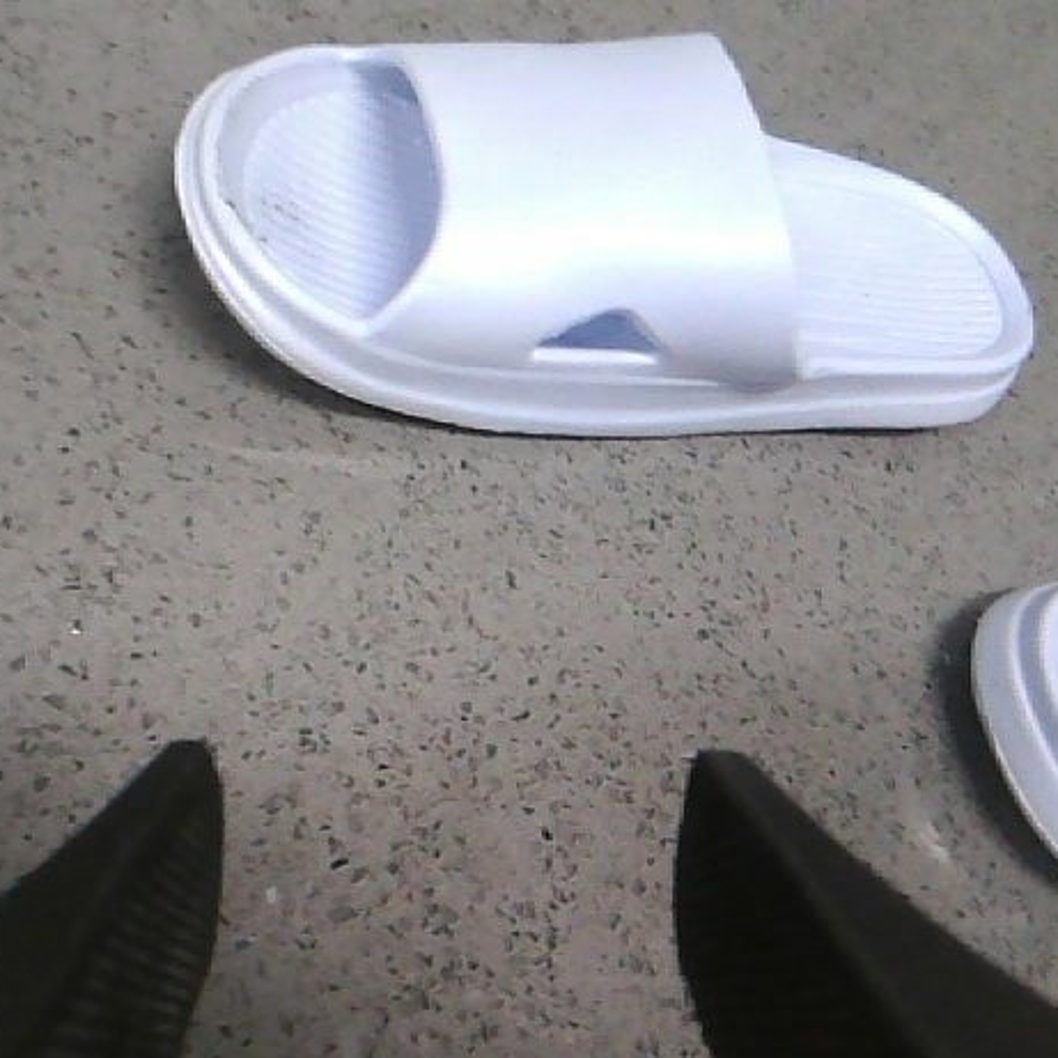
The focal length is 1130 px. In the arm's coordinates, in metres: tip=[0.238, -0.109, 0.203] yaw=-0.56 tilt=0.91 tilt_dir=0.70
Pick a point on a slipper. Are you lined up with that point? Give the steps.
Slipper: at (503, 239)
Where the gripper would land if lowered vertically: (239, 936)
Gap right in the picture ≈ 0.028 m
Gap up in the picture ≈ 0.126 m
Picture right, in the arm's axes = (cos(yaw), sin(yaw)) = (cos(-0.56), sin(-0.56)) = (0.847, -0.531)
Picture up, in the arm's axes = (-sin(yaw), cos(yaw)) = (0.531, 0.847)
Move = gap right × picture right + gap up × picture up = 0.028 × (0.847, -0.531) + 0.126 × (0.531, 0.847) = (0.091, 0.092) m
New position = tip + move = (0.238, -0.109) + (0.091, 0.092) = (0.329, -0.017) m
Distance to move = √(0.091² + 0.092²) = 0.129 m
Lined up (within 0.02 m)? 0.129 ≥ 0.02, so no
